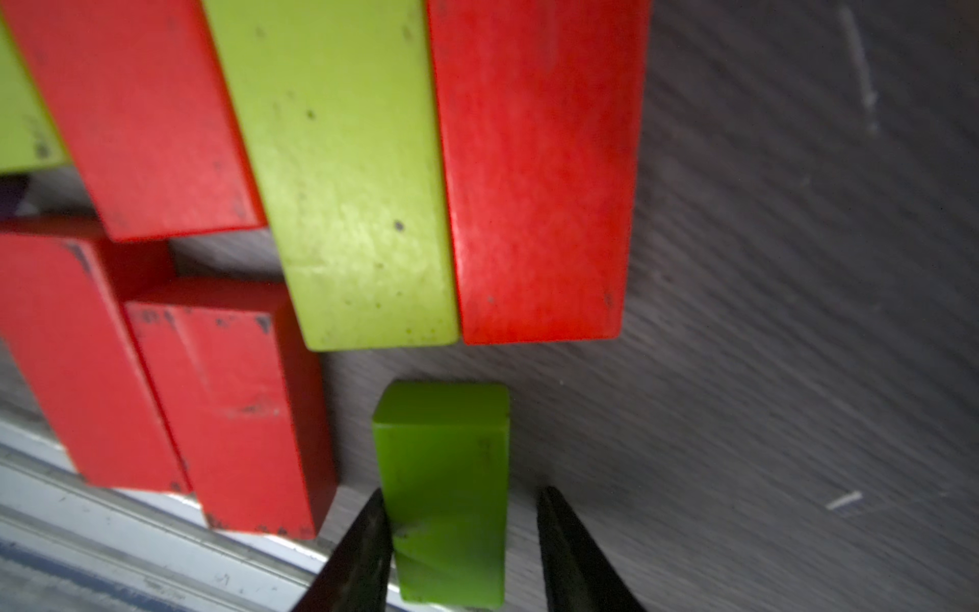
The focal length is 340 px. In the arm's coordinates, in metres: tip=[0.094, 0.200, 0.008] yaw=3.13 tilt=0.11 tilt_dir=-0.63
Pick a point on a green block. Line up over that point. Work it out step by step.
Green block: at (442, 466)
Going straight down, the gripper lands at: (475, 503)
Error right in the image ≈ -0.006 m
Error up in the image ≈ 0.024 m
Image right, in the arm's axes = (cos(yaw), sin(yaw)) = (cos(3.13), sin(3.13)) = (-1.000, 0.012)
Image up, in the arm's axes = (-sin(yaw), cos(yaw)) = (-0.012, -1.000)
Move = error right × image right + error up × image up = -0.006 × (-1.000, 0.012) + 0.024 × (-0.012, -1.000) = (0.006, -0.024) m
Goal = tip + move = (0.094, 0.200) + (0.006, -0.024) = (0.100, 0.176) m
Distance to move = √(0.006² + (-0.024)²) = 0.025 m
Already lined up (within 0.02 m)? 0.025 ≥ 0.02, so no
